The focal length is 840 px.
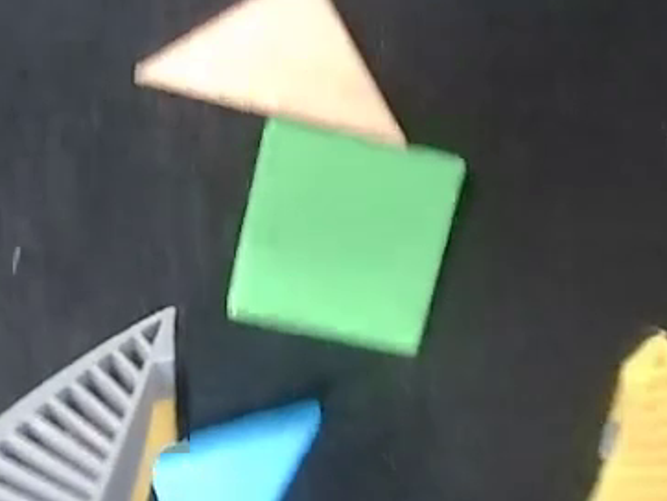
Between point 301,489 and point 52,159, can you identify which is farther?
point 301,489

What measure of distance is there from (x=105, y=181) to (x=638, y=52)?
0.094 metres

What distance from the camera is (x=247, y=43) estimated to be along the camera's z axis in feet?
0.461

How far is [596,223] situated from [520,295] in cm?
1.8

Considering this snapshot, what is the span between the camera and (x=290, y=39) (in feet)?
0.463

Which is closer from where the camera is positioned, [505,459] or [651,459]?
[651,459]

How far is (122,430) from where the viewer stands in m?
0.102

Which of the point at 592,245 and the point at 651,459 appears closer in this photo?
the point at 651,459

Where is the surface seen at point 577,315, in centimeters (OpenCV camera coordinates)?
(4.4, 1.2, 16.0)

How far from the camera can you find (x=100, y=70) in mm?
141

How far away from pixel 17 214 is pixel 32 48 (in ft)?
0.097

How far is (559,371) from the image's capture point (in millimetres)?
163

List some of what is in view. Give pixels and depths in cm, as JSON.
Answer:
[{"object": "blue triangle", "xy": [229, 483], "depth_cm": 15.9}, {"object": "green square", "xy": [345, 236], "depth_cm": 14.7}, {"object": "tan triangle", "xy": [268, 63], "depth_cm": 14.1}]

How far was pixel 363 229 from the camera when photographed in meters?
0.148

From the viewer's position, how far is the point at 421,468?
6.51 inches

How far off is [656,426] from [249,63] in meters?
0.081

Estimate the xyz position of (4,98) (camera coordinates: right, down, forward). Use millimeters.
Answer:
(-57, -27, 140)

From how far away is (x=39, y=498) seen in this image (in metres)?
0.090
